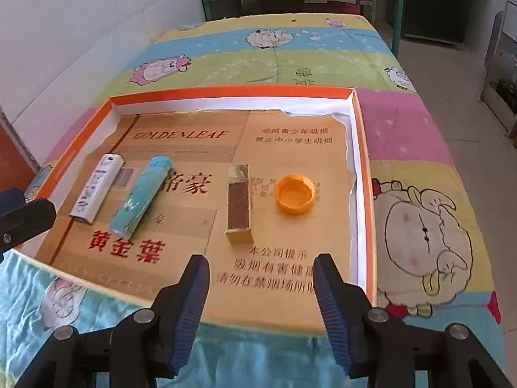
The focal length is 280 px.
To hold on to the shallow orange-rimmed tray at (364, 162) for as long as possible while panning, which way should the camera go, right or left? Right.
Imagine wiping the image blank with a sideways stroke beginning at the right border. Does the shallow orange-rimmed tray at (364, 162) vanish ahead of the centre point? Yes.
